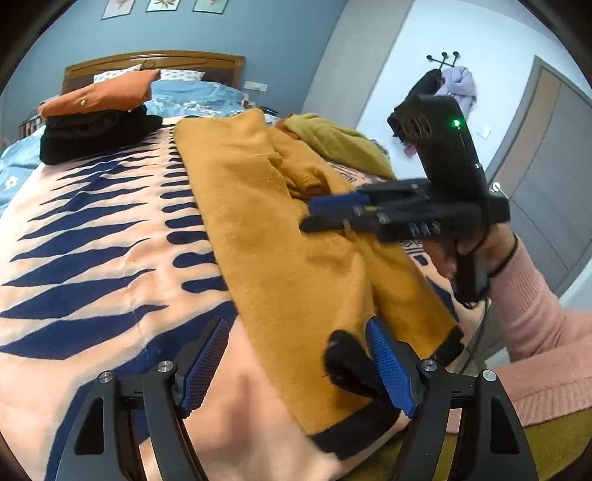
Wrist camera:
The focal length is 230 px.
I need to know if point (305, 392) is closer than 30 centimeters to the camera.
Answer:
Yes
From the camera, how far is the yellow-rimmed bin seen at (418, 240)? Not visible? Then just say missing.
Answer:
missing
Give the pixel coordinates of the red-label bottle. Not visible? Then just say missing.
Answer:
missing
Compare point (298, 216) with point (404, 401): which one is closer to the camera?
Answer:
Point (404, 401)
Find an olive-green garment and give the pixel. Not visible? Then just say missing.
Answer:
(333, 140)
